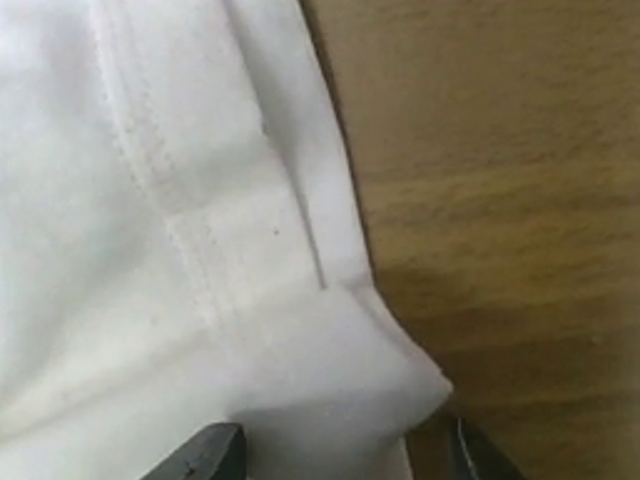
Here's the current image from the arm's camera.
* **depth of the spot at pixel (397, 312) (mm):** 156
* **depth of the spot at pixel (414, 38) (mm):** 147
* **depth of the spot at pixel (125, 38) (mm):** 154
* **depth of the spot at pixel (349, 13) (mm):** 149
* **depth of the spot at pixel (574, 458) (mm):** 154
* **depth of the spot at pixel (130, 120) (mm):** 155
